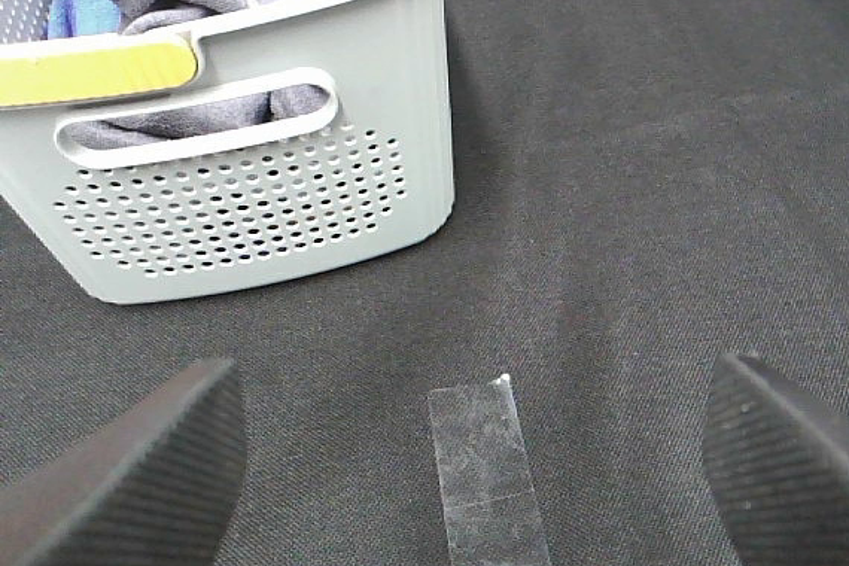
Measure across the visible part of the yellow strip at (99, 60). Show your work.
Actual size ~ 2.5 cm
Endpoints: (97, 37), (103, 100)
Size in pixels = sqrt((103 - 97)**2 + (100 - 37)**2) = 63 px
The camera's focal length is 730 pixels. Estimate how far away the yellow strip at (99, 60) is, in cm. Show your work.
Depth = focal length * actual size / size in pixels = 730 * 2.5 / 63 = 29.0 cm
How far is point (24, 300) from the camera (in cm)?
44.3
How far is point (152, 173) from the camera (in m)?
0.347
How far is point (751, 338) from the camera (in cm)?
40.5
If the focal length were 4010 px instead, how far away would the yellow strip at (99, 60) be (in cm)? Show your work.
Depth = focal length * actual size / size in pixels = 4010 * 2.5 / 63 = 159.1 cm
